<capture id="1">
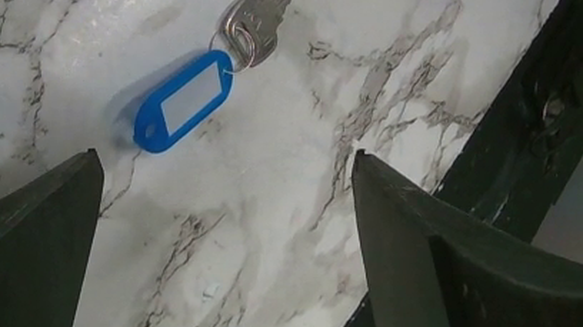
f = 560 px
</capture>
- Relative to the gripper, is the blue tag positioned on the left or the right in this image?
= left
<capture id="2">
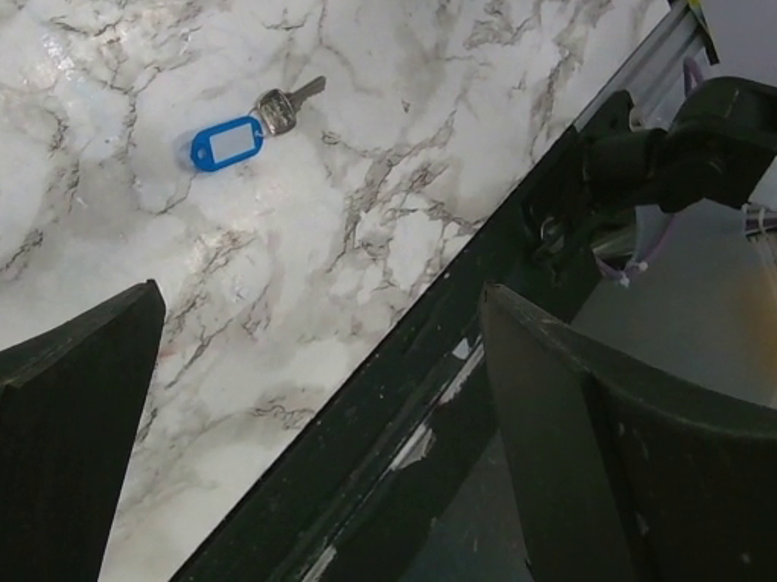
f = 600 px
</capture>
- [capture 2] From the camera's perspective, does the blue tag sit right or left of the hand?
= left
